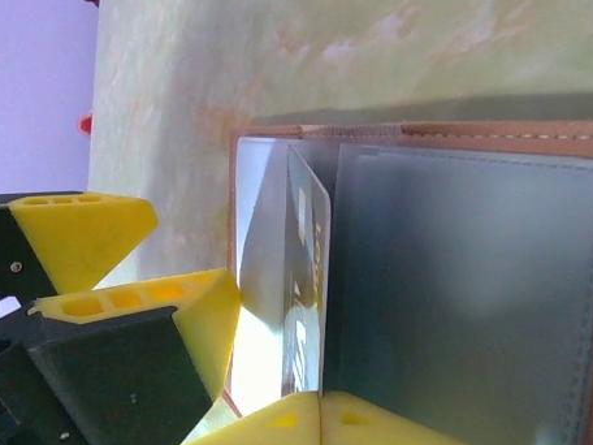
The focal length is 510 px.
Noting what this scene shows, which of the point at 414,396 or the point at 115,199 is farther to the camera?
the point at 115,199

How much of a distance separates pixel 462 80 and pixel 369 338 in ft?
0.204

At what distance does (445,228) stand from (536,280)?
0.072 feet

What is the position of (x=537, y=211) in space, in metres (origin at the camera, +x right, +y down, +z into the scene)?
(0.039, -0.002, 0.080)

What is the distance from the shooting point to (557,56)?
0.084 m

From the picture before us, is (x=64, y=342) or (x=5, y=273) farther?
(x=5, y=273)

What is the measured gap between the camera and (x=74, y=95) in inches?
26.48

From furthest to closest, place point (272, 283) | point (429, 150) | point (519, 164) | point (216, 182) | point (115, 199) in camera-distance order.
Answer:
point (115, 199) > point (216, 182) > point (272, 283) > point (429, 150) > point (519, 164)

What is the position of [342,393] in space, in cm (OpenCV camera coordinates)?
(0.8, 3.0, 8.9)

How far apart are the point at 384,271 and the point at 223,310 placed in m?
0.066

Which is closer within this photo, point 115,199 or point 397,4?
point 397,4

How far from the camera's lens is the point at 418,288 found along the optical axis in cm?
10.5

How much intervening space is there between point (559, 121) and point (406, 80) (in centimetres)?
4.3

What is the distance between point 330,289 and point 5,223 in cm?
16.4

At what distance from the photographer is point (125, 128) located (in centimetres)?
41.8

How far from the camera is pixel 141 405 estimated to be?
141 millimetres

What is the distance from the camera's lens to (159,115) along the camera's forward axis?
324 millimetres

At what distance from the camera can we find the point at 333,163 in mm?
135

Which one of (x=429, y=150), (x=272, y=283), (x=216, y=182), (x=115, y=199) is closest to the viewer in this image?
(x=429, y=150)

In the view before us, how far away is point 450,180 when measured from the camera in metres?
0.097

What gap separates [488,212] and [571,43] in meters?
0.031

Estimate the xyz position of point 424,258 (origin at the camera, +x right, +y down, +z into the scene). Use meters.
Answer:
(0.026, 0.007, 0.103)

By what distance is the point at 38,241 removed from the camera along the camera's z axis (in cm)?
23.2
